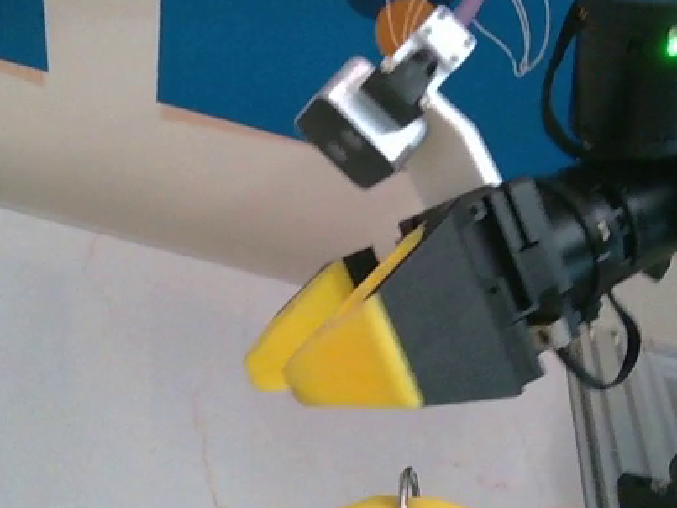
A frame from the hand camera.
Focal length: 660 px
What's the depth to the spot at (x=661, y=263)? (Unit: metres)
0.277 m
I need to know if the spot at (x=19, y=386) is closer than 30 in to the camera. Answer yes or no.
yes
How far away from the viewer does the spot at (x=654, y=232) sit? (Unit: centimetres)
26.0 cm
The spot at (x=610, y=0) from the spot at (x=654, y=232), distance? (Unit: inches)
3.7 in
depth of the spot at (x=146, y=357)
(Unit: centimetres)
57.8 cm
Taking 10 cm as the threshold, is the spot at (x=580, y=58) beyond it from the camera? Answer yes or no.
yes
